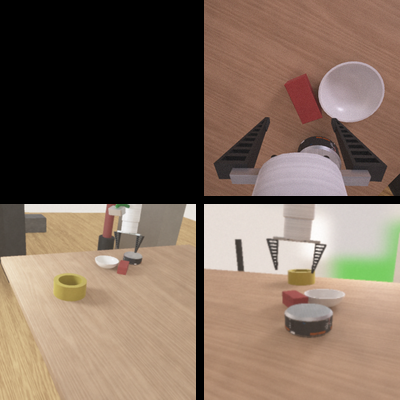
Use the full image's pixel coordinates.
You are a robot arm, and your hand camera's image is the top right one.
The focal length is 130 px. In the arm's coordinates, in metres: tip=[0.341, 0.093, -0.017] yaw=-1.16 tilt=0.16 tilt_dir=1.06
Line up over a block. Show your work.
Block: at (303, 98)
Spot straight below the gripper: (303, 104)
Offset right in the image ≈ 0.000 m
Offset up in the image ≈ 0.009 m
Image right, in the arm's axes = (cos(yaw), sin(yaw)) = (cos(-1.16), sin(-1.16)) = (0.399, -0.917)
Image up, in the arm's axes = (-sin(yaw), cos(yaw)) = (0.917, 0.399)
Move = offset right × image right + offset up × image up = 0.000 × (0.399, -0.917) + 0.009 × (0.917, 0.399) = (0.008, 0.004) m
New position = tip + move = (0.341, 0.093) + (0.008, 0.004) = (0.349, 0.097) m
Length of the move = √(0.008² + 0.004²) = 0.009 m
Already lined up (within 0.02 m)? 0.009 < 0.02, so yes
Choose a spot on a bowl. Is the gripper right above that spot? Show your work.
Bowl: at (351, 91)
Spot straight below the gripper: (303, 104)
Offset right in the image ≈ 0.081 m
Offset up in the image ≈ 0.016 m
Image right, in the arm's axes = (cos(yaw), sin(yaw)) = (cos(-1.16), sin(-1.16)) = (0.399, -0.917)
Image up, in the arm's axes = (-sin(yaw), cos(yaw)) = (0.917, 0.399)
Move = offset right × image right + offset up × image up = 0.081 × (0.399, -0.917) + 0.016 × (0.917, 0.399) = (0.047, -0.068) m
New position = tip + move = (0.341, 0.093) + (0.047, -0.068) = (0.388, 0.025) m
Length of the move = √(0.047² + (-0.068)²) = 0.083 m
Lined up (within 0.02 m)? 0.083 ≥ 0.02, so no
